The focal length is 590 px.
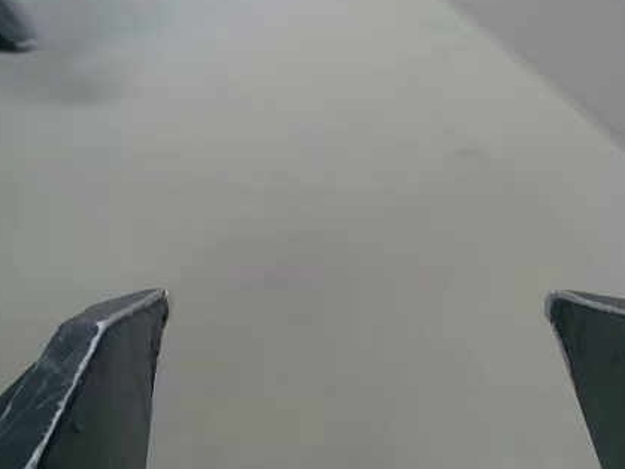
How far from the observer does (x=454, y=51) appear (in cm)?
28.0

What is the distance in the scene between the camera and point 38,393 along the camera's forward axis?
6.6cm

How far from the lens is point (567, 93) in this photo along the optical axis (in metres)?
0.264

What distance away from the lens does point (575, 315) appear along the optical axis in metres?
0.095

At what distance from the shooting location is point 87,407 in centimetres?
6.8

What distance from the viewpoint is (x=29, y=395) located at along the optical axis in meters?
0.066

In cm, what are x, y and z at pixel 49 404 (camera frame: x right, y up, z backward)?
(-2.9, -1.9, -6.4)

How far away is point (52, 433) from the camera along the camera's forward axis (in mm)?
61

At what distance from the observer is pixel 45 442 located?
0.197ft

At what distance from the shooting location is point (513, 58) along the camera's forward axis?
278mm
